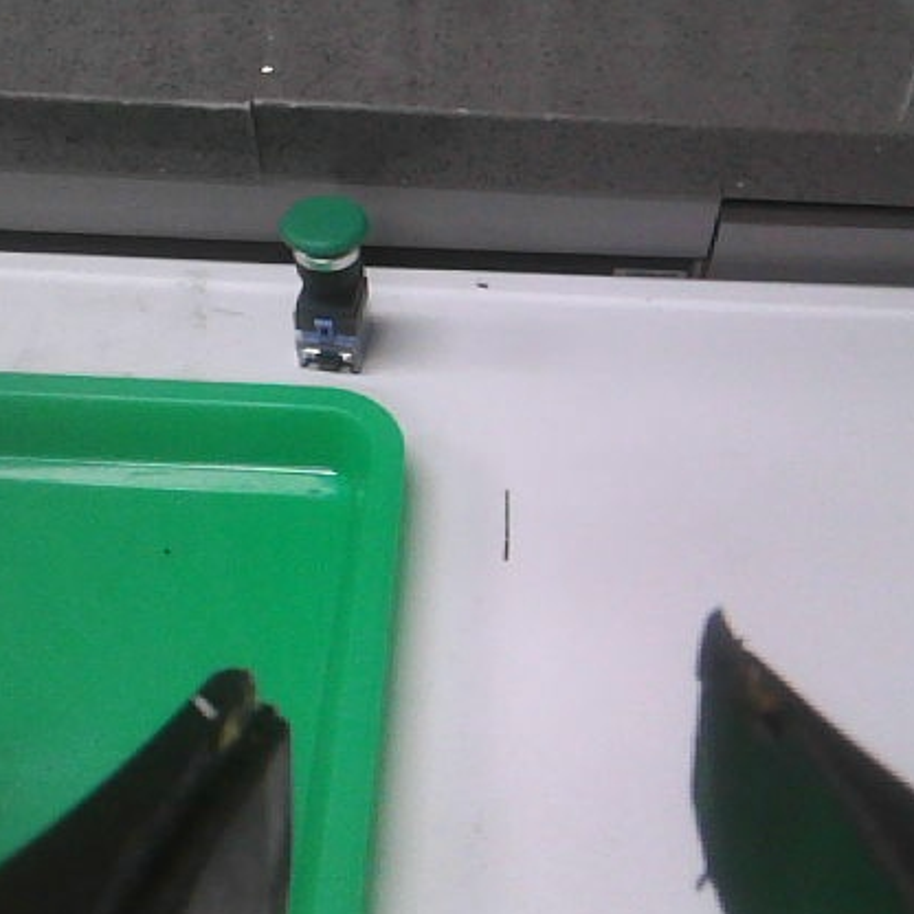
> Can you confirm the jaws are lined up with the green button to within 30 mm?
no
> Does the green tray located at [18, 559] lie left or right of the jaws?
left
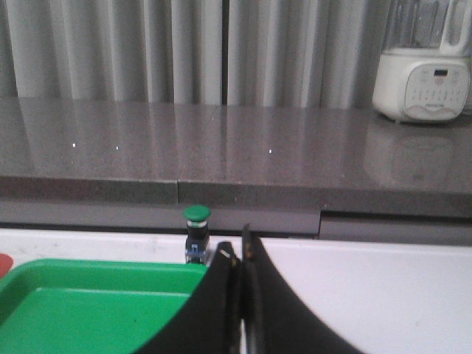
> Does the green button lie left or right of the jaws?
left
